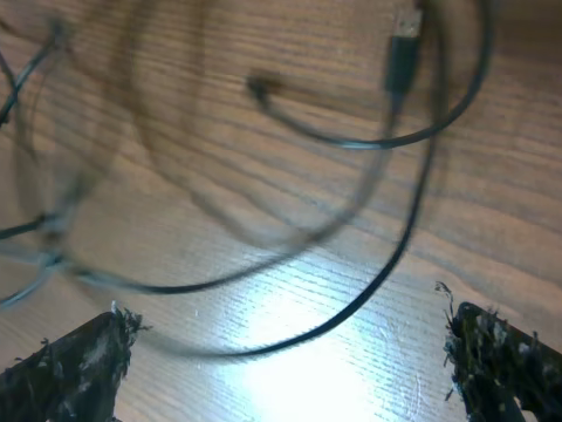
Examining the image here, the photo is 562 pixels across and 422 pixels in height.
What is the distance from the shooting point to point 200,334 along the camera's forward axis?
275 millimetres

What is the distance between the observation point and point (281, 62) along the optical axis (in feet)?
0.77

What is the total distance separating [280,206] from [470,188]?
0.11 meters

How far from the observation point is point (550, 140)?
0.624ft

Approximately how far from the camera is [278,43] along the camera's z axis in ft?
0.77

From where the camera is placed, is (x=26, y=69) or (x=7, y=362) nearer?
(x=26, y=69)

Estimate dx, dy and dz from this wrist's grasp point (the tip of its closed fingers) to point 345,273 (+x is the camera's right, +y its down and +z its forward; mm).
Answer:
(41, 4, 138)

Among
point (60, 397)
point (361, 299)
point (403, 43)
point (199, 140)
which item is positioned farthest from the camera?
point (199, 140)

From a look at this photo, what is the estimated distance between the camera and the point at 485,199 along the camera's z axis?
20.3 centimetres

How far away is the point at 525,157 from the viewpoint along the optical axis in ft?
0.64

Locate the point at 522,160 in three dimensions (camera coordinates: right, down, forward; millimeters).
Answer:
(124, -26, 195)

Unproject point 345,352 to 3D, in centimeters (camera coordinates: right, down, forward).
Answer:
(4.1, 8.8, 23.8)

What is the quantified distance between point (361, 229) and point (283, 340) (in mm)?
91

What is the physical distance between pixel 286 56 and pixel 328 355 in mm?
189

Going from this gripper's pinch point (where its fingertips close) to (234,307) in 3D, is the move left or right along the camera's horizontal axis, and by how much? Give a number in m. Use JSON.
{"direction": "left", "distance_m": 0.031}

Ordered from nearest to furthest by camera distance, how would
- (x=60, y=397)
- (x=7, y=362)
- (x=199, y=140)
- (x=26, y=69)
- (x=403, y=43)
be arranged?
(x=60, y=397) → (x=403, y=43) → (x=199, y=140) → (x=26, y=69) → (x=7, y=362)

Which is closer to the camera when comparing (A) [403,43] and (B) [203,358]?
(A) [403,43]

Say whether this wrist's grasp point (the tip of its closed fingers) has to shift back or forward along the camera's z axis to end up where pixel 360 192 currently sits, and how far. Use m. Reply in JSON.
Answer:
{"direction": "forward", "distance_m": 0.130}

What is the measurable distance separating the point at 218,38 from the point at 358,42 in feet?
0.30

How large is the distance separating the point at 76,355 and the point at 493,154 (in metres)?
0.20

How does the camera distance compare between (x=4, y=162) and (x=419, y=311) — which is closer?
(x=419, y=311)

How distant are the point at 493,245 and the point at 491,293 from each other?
2.6 centimetres

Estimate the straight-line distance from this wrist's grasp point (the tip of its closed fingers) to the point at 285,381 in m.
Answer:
0.18

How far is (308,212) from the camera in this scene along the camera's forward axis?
237 millimetres

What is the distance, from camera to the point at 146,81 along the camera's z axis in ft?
0.88

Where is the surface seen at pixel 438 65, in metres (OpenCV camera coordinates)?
(0.085, -0.078, 0.204)

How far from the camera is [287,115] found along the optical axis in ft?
0.77
